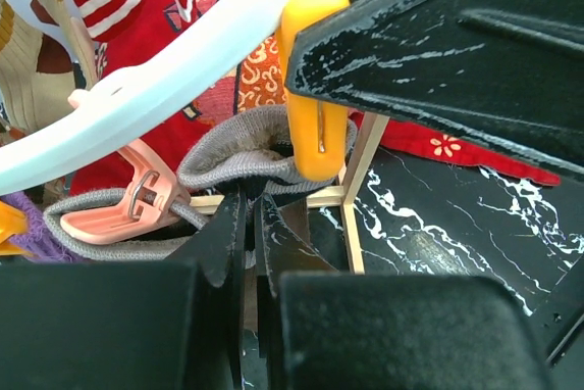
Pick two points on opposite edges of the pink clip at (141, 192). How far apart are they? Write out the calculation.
Actual size ~ 3.7 cm
Edge pixels: (98, 243), (166, 164)
Size in pixels = sqrt((166 - 98)**2 + (243 - 164)**2) = 104 px
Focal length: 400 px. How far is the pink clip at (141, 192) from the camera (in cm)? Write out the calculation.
Distance = focal length * actual size / size in pixels = 400 * 3.7 / 104 = 14.2 cm
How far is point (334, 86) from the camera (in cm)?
8.6
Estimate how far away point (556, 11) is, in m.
0.072
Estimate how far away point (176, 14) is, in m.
0.481
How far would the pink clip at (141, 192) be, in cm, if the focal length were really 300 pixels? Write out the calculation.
Distance = focal length * actual size / size in pixels = 300 * 3.7 / 104 = 10.7 cm
